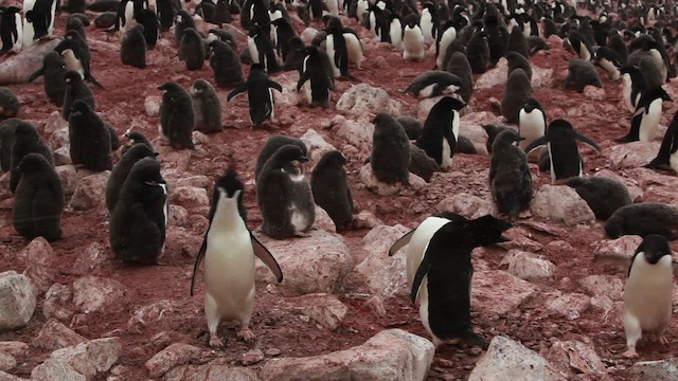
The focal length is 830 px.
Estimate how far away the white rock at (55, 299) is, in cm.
590.6
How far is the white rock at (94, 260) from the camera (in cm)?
673.4
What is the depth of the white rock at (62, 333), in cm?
516.4
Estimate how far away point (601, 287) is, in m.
6.602
